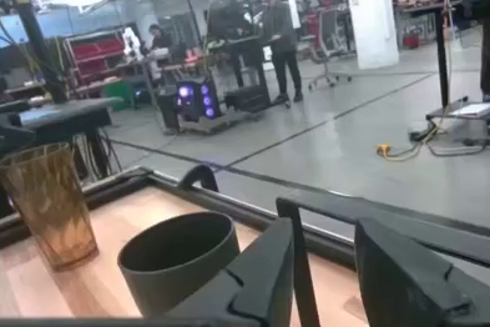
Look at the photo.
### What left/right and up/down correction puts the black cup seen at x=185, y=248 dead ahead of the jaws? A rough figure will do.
Left 86 millimetres; down 113 millimetres

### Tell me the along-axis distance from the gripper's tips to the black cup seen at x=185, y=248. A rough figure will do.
166 millimetres

